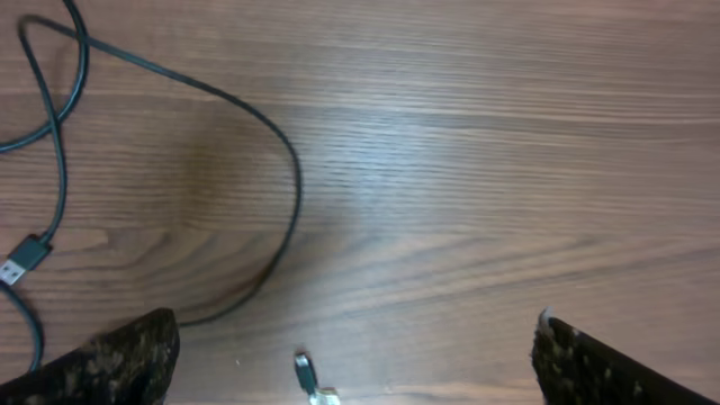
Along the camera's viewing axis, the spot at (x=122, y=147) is 9.4 inches out.
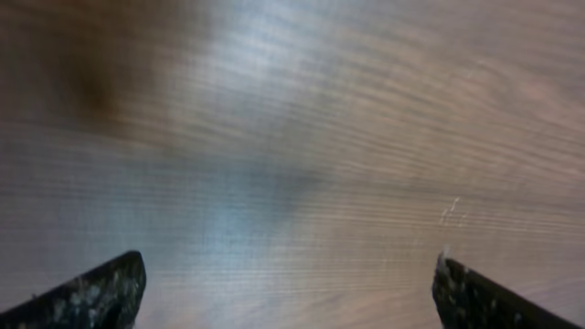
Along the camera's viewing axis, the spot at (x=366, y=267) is 7.7 inches out.
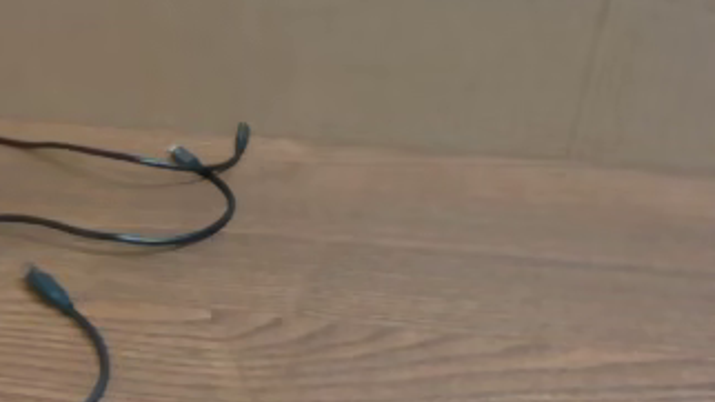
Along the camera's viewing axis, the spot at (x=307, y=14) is 23.1 inches out.
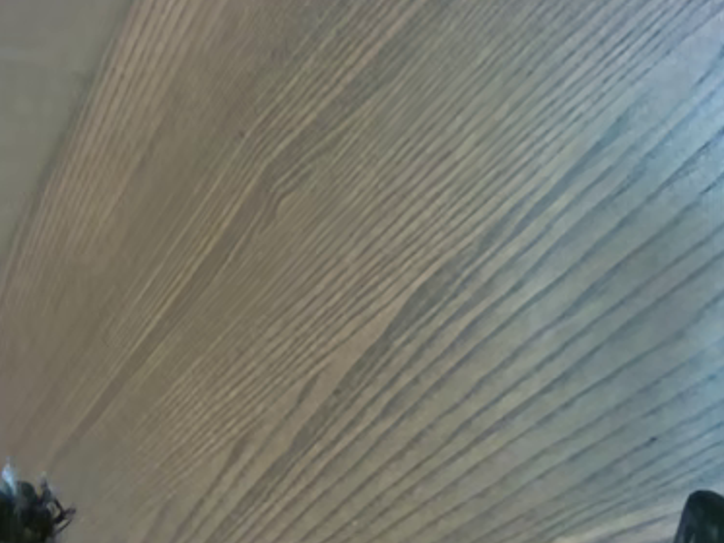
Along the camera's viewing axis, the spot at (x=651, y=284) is 8.7 inches out.
